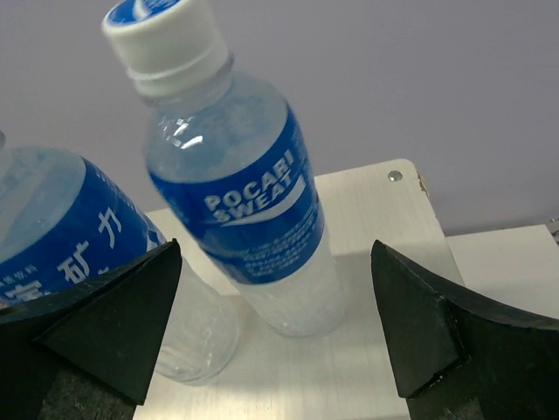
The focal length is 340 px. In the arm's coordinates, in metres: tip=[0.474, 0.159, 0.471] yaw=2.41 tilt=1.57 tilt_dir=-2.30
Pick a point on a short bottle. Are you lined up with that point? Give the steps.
Short bottle: pixel (228, 164)
Spot straight below the gripper: (274, 250)
Error right in the picture ≈ 0.000 m
Error up in the picture ≈ 0.000 m
Picture right, in the arm's axes = (cos(yaw), sin(yaw)) = (cos(2.41), sin(2.41)) = (-0.744, 0.668)
Picture up, in the arm's axes = (-sin(yaw), cos(yaw)) = (-0.668, -0.744)
Move = error right × picture right + error up × picture up = 0.000 × (-0.744, 0.668) + 0.000 × (-0.668, -0.744) = (0.000, 0.000) m
New position = tip + move = (0.474, 0.159) + (0.000, 0.000) = (0.474, 0.159) m
Distance to move = √(0.000² + 0.000²) = 0.000 m
Lined up (within 0.02 m)? 0.000 < 0.02, so yes
